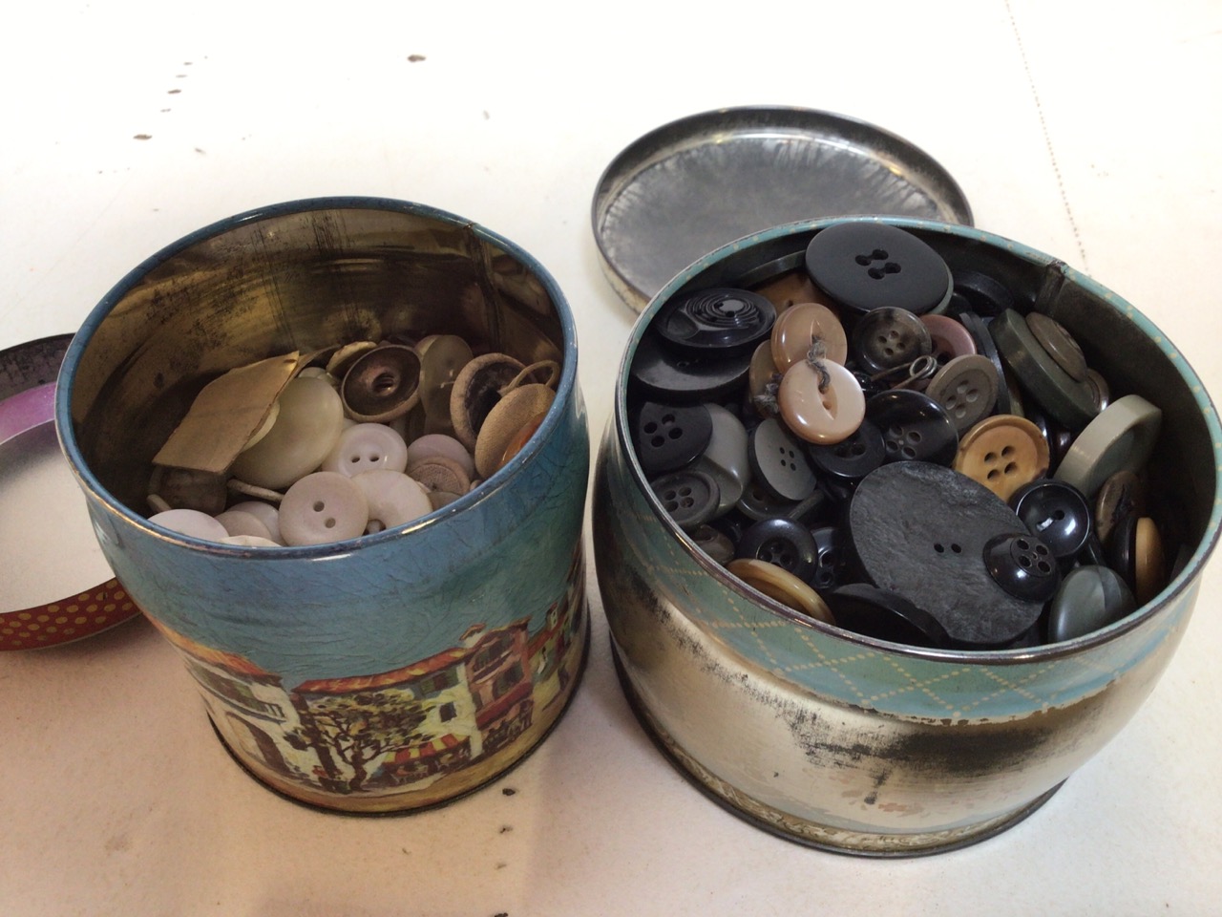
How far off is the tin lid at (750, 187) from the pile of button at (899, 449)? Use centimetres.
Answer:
About 16.0 cm
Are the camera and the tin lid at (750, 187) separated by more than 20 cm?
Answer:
Yes
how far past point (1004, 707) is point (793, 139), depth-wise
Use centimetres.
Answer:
About 19.1 cm
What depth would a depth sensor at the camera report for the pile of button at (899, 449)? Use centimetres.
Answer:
About 32.3 cm
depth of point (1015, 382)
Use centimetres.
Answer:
About 33.2 cm
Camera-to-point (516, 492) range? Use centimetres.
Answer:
About 28.9 cm
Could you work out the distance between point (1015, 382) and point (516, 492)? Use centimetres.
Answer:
About 10.7 cm
